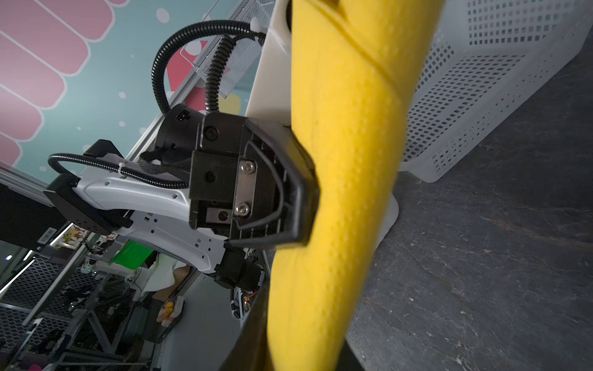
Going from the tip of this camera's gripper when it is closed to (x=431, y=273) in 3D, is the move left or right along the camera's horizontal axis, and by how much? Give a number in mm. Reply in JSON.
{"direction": "right", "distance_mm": 200}

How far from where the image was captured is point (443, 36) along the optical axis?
0.459 m

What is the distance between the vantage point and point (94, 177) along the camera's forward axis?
278 mm

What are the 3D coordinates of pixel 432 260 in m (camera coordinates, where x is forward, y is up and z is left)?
(0.302, -0.113, -0.206)

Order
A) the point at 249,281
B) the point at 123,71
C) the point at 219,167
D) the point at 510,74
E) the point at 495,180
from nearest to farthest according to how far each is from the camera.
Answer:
the point at 219,167 < the point at 510,74 < the point at 495,180 < the point at 249,281 < the point at 123,71

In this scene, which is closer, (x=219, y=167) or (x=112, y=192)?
(x=219, y=167)

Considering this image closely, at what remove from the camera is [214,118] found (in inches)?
4.53

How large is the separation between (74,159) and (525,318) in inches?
22.02

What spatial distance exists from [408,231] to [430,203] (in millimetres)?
57

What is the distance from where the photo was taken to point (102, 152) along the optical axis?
30.3 centimetres

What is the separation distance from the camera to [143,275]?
3.546 ft

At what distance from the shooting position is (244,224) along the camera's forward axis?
10.2 cm

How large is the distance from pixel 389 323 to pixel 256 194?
31.5 centimetres

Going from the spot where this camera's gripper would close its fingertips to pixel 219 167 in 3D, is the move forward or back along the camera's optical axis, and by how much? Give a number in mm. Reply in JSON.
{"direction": "forward", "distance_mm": 31}

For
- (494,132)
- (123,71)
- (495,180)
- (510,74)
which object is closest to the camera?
(510,74)

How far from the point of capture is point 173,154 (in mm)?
186

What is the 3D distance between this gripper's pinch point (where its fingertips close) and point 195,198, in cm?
7.7

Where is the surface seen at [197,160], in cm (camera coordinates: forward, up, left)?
(12.3, 0.9, 5.6)

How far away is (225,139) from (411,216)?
0.353m

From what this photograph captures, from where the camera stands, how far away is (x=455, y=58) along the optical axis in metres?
0.469

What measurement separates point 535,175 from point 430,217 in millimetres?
131

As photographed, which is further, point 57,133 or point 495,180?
point 57,133

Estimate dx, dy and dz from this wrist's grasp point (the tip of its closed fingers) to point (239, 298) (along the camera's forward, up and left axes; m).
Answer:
(0.453, -0.248, 0.135)

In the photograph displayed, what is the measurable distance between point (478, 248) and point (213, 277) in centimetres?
46.9

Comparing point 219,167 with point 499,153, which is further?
point 499,153

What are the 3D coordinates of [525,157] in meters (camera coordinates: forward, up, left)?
(0.290, 0.026, -0.327)

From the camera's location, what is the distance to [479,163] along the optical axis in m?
0.326
